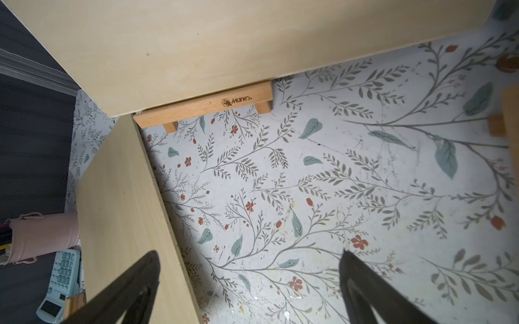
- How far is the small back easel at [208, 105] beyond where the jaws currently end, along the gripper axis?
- 16.9 cm.
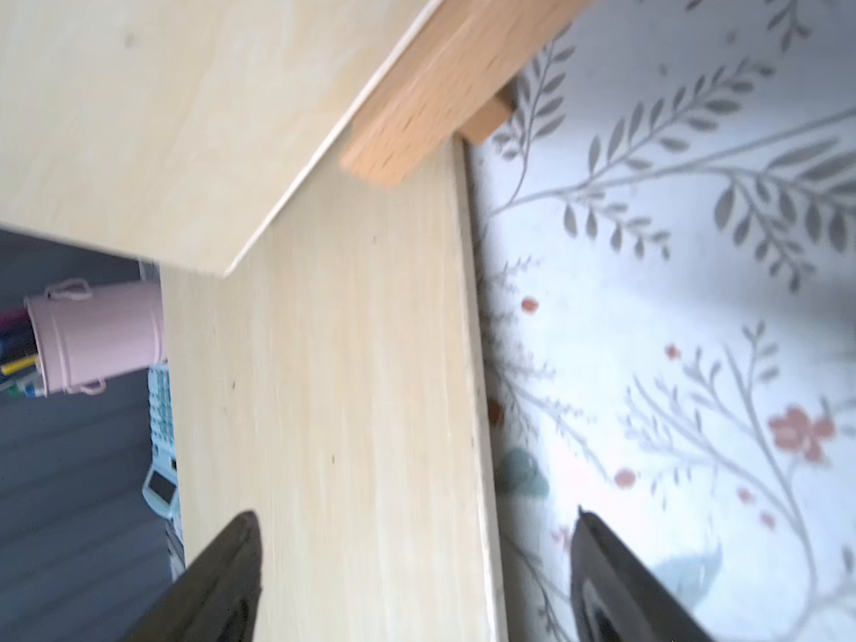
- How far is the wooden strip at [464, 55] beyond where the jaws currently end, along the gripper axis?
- 5.1 cm.
